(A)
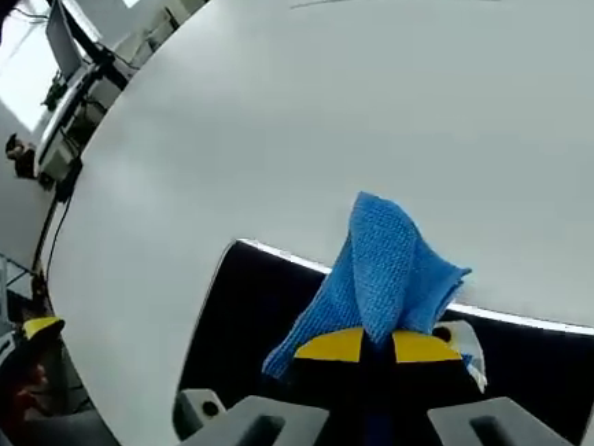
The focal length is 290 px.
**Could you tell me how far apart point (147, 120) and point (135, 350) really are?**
32.5 cm

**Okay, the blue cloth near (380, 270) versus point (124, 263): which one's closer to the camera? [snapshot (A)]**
The blue cloth near (380, 270)

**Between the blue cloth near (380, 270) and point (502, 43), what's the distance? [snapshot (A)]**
23.8 cm

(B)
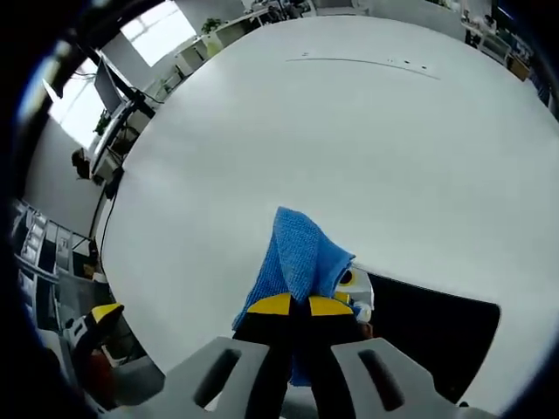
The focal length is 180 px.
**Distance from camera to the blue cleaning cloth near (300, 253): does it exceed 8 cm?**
Yes

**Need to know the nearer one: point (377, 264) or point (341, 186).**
Point (377, 264)

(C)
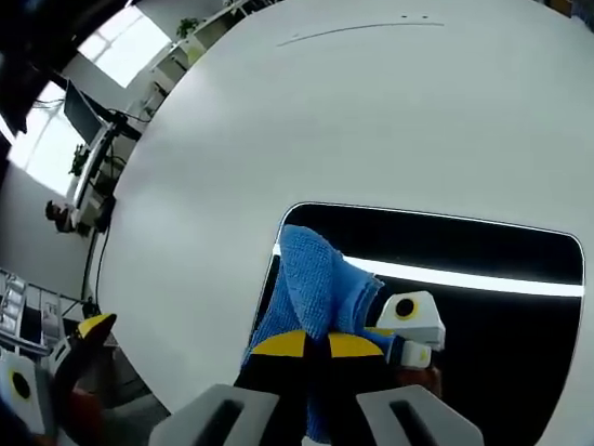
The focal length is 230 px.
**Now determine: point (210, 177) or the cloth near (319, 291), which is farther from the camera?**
Point (210, 177)

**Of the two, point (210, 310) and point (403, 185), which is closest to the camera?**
Point (403, 185)

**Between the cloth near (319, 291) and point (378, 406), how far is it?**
6.6 cm

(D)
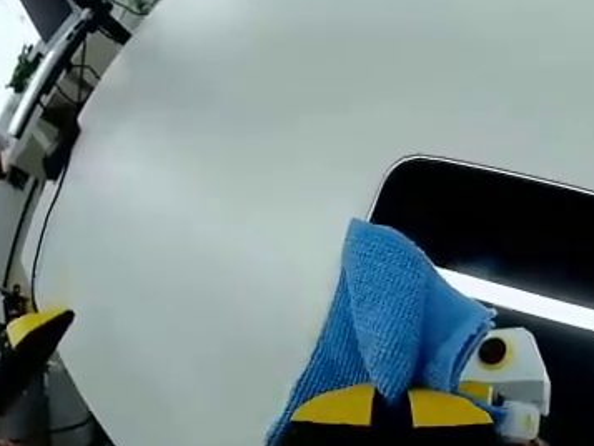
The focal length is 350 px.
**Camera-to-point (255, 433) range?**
15.4 cm

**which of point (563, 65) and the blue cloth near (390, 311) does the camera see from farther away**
Point (563, 65)

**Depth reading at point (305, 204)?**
18.6 cm

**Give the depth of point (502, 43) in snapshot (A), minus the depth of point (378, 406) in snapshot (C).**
12.3 cm

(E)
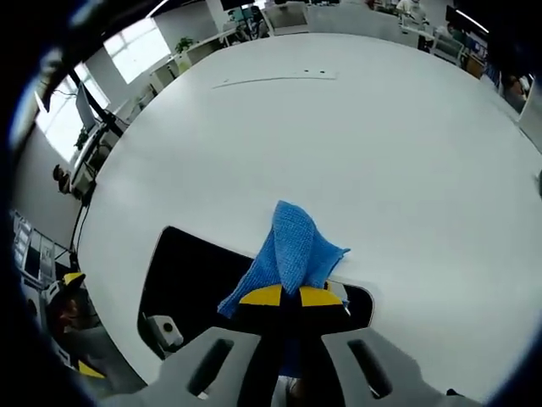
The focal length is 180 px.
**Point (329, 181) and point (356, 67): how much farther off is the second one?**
11.8 cm

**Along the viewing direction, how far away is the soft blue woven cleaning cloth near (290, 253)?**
11.3 cm

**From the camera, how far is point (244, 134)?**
22.8 cm

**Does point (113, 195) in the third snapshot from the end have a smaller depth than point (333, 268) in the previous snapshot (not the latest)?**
No

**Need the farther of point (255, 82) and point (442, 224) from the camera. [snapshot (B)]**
Point (255, 82)

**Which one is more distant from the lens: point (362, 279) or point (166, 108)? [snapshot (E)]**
Point (166, 108)

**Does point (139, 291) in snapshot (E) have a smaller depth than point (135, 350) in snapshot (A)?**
Yes

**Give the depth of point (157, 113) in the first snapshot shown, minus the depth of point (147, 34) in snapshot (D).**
-13.5 cm

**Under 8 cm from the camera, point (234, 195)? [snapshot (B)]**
No

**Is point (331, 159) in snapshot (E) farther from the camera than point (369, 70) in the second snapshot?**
No

